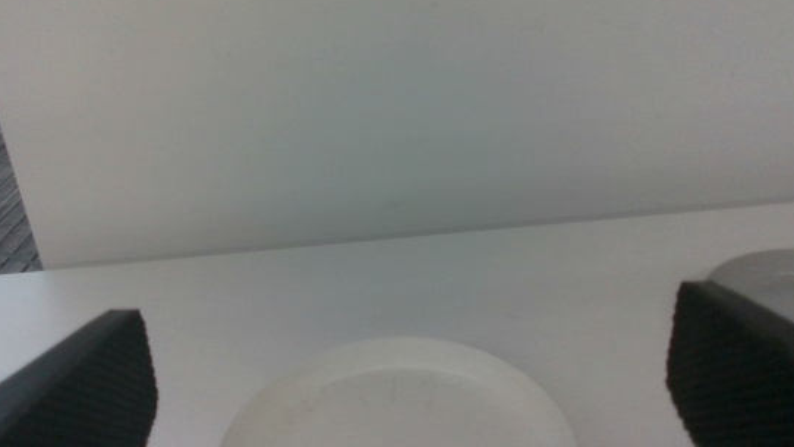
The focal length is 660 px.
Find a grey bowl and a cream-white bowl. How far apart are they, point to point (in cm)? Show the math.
Grey bowl: at (793, 271), depth ≈ 51.2 cm
Cream-white bowl: at (397, 396), depth ≈ 40.5 cm
Difference across the image ≈ 31.2 cm
Depth difference = 51.2 − 40.5 = 10.7 cm
Total distance = √(difference across the image² + depth difference²) = √(31.2² + 10.7²) = 33.0 cm
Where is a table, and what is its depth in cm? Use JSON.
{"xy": [352, 292], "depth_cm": 52.9}
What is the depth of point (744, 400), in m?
0.098
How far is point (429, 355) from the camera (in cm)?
42.6
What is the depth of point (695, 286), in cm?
11.2
